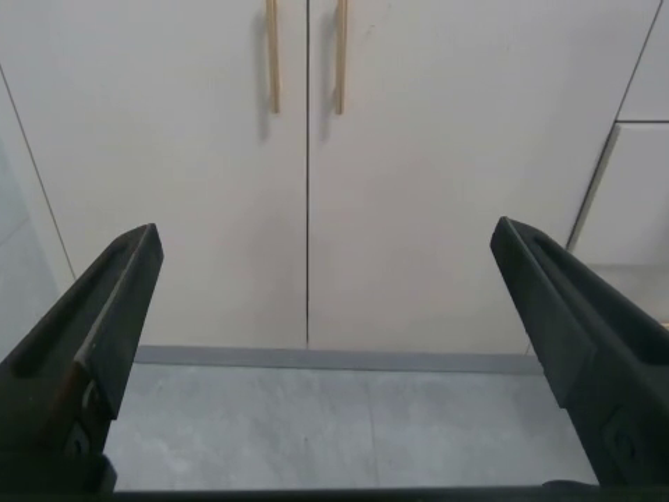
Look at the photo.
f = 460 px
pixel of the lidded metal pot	Not in this picture.
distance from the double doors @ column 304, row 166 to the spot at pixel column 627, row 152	44.4 centimetres.
